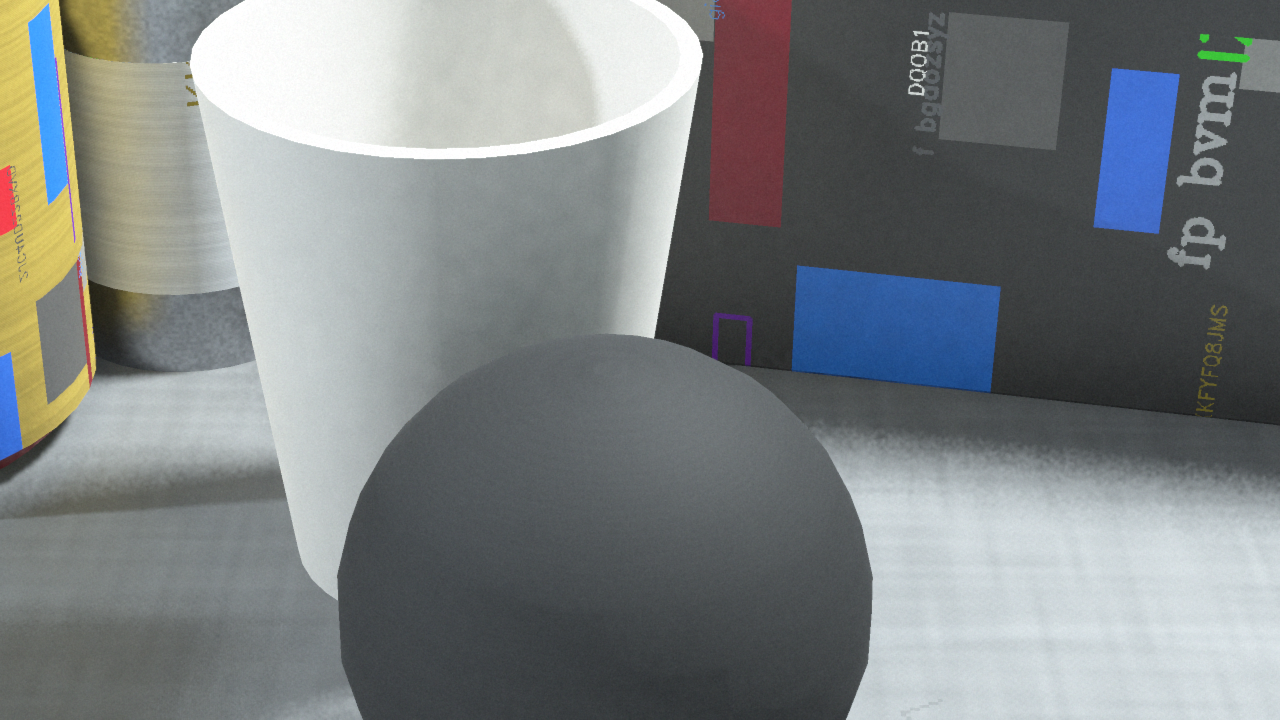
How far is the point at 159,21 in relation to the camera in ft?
1.306

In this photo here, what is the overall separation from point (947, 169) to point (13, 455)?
15.6 cm

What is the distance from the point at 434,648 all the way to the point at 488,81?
0.397 ft

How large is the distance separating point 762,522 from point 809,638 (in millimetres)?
15

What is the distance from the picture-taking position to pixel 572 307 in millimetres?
338

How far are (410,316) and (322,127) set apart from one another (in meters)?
0.055

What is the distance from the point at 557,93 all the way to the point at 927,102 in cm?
6.3

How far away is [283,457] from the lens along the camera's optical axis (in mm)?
366

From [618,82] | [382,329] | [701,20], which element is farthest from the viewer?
[701,20]

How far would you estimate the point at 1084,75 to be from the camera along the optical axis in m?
0.396

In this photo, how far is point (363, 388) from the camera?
0.342m

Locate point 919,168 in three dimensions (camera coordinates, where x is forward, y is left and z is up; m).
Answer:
(0.409, -0.045, 0.031)

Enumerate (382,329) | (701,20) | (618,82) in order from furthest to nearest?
1. (701,20)
2. (618,82)
3. (382,329)

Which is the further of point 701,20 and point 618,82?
point 701,20

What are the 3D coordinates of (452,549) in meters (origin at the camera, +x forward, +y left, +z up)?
(0.287, 0.021, -0.022)

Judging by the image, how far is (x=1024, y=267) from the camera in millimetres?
414

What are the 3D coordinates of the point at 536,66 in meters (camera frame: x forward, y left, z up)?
(0.379, 0.016, 0.044)

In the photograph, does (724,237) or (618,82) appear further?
(724,237)

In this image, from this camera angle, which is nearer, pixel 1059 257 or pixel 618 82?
pixel 618 82

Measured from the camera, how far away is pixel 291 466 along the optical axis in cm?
36.3

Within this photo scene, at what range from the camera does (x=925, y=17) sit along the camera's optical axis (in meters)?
0.396

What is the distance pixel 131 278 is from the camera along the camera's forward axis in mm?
421

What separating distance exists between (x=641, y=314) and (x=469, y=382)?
0.052 m
